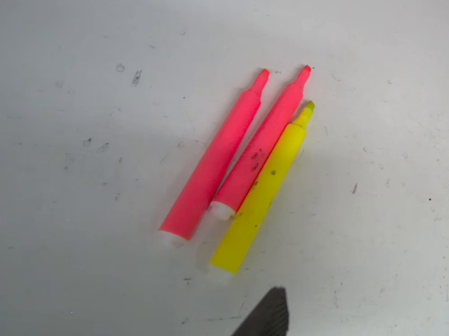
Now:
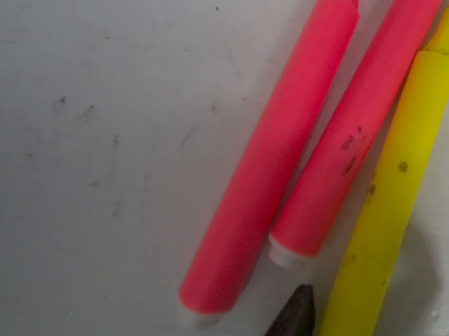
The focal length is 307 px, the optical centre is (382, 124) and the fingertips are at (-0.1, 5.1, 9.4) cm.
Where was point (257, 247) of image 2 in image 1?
[204, 208]
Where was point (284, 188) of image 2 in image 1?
[219, 181]
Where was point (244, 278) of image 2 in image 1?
[197, 224]
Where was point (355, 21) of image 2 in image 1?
[259, 105]
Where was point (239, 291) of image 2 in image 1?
[194, 230]
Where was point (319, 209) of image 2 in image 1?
[239, 187]
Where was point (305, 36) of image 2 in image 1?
[234, 110]
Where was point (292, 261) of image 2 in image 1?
[225, 212]
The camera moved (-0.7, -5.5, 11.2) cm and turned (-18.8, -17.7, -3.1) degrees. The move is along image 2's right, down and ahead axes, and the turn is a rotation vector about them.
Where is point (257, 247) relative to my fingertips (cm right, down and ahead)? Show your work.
Match in image 1: (204, 208)
Lens distortion: small
Corrected for the turn = (204, 208) rotated by (18.8, 17.7, 3.1) degrees = (317, 95)
Disparity in y = 95 - 247 = -152 px
Pixels from centre = 95 - 124 = -29 px
Depth = (focal length * move down - pixels from centre * move ahead) / disparity = (307 * (-5.5) - (-29) * 11.2) / (-152) = (-1688.5 - (-324.8)) / (-152) = -1363.7 / (-152) = 9.0 cm
Right of the camera ~ -3.6 cm
Down from the camera ~ 3.4 cm
From the fingertips = (right, down, depth) - fingertips = (-3.6, 3.4, 9.0) - (-0.1, 5.1, 9.4) = (-3.5, -1.7, -0.4) cm
Between the fingers? maybe
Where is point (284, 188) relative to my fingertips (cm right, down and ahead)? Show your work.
Match in image 1: (219, 181)
Lens distortion: small
Corrected for the turn = (219, 181) rotated by (18.8, 17.7, 3.1) degrees = (327, 72)
Disparity in y = 72 - 188 = -116 px
Pixels from centre = 72 - 124 = -52 px
Depth = (focal length * move down - pixels from centre * move ahead) / disparity = (307 * (-5.5) - (-52) * 11.2) / (-116) = (-1688.5 - (-582.4)) / (-116) = -1106.1 / (-116) = 9.5 cm
Right of the camera = (x - centre x) * depth / focal length = (284 - 382) * 9.5 / 307 = -3.0 cm
Down from the camera = (y - centre y) * depth / focal length = (188 - 124) * 9.5 / 307 = 2.0 cm
From the fingertips = (right, down, depth) - fingertips = (-3.0, 2.0, 9.5) - (-0.1, 5.1, 9.4) = (-2.9, -3.1, 0.1) cm
Between the fingers? no
